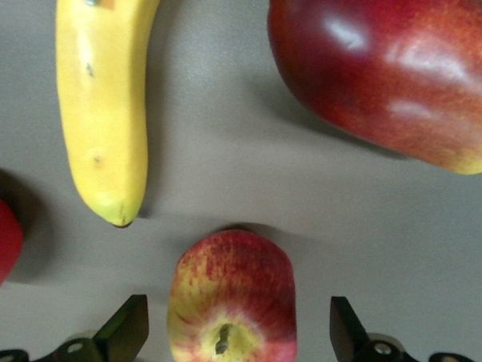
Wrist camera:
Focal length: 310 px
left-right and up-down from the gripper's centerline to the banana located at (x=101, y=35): 5.3 cm left, 13.0 cm up
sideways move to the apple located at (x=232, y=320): 0.1 cm left
